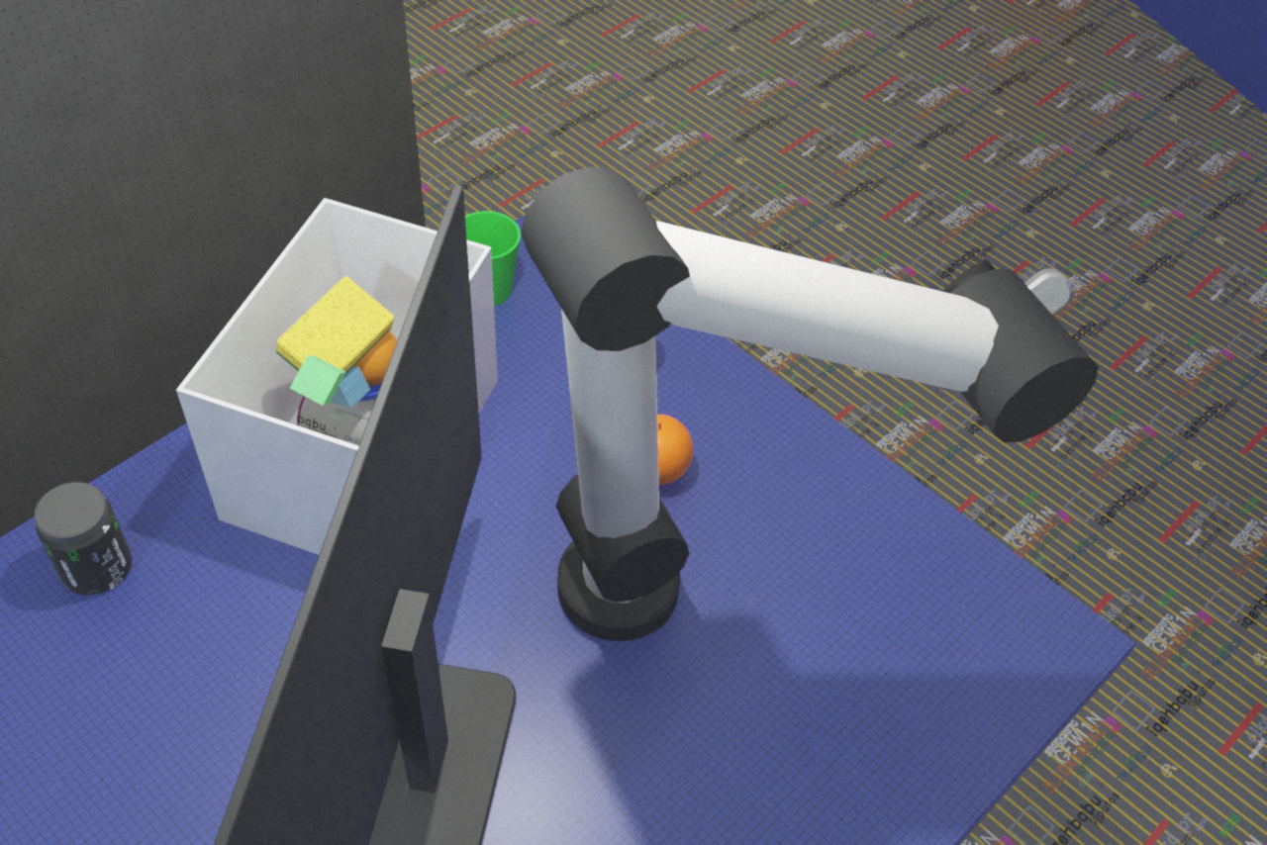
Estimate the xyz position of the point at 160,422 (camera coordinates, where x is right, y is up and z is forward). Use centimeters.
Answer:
(-68.4, 0.1, 201.8)

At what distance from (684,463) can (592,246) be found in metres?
0.543

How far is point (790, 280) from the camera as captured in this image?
1.086m

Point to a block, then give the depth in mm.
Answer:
[318, 380], 1406 mm

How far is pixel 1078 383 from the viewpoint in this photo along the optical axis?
3.718ft

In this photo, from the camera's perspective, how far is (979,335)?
3.661ft

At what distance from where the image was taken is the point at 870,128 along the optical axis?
11.314 ft

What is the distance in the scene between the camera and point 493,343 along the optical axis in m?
1.612

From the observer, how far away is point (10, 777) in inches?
52.47

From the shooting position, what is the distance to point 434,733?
1.278 metres

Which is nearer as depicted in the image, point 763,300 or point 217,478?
point 763,300

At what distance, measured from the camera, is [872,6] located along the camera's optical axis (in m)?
3.774

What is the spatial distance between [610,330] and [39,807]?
735 millimetres

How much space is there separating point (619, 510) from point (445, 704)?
0.276m

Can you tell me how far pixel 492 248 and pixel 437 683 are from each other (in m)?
0.674

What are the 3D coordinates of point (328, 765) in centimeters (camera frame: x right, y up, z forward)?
(-22.2, -25.0, 101.5)

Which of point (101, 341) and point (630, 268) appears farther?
point (101, 341)

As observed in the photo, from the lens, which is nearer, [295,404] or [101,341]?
[295,404]
